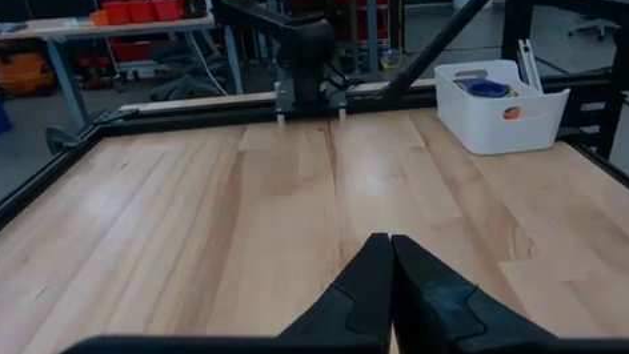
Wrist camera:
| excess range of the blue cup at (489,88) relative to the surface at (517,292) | 269 millimeters |
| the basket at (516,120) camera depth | 540 millimeters |
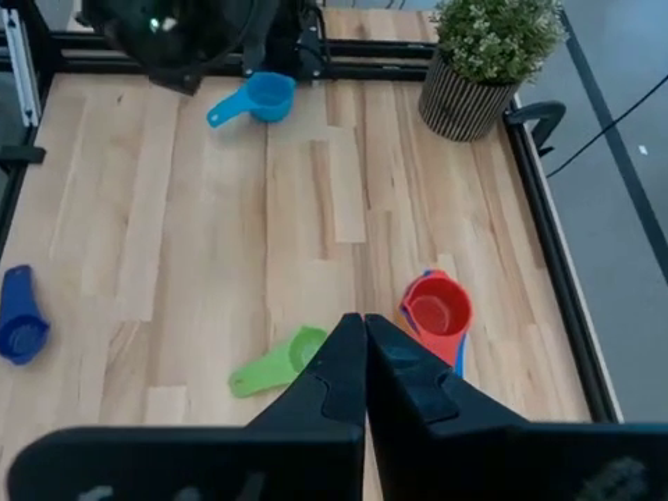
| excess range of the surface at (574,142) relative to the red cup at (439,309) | 1457 millimeters |
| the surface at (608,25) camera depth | 2429 millimeters |
